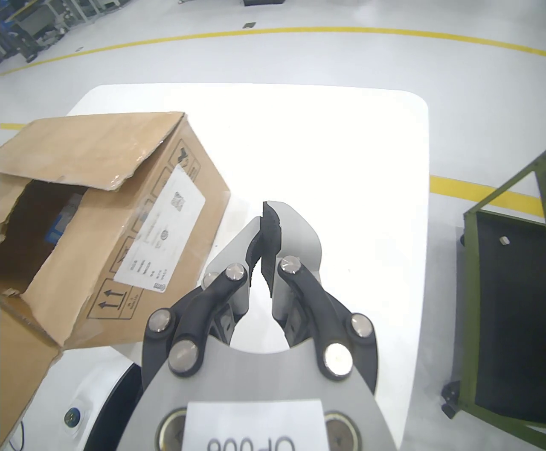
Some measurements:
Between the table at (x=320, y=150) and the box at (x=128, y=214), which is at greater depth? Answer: the table
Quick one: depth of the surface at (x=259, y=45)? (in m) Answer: 1.746m
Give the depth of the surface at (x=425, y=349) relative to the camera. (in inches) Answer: 26.3in
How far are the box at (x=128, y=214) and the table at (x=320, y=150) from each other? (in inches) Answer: 12.3in
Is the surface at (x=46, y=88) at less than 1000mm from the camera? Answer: no
